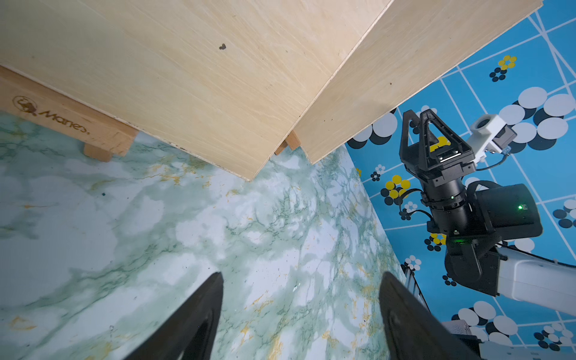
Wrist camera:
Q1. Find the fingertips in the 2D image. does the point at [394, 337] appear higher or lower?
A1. lower

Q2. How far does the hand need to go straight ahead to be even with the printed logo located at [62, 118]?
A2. 8.6 cm

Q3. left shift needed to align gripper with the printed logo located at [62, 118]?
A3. yep

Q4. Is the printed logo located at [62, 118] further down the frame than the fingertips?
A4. nope

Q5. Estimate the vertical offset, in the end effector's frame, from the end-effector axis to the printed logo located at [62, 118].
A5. 5.2 cm up

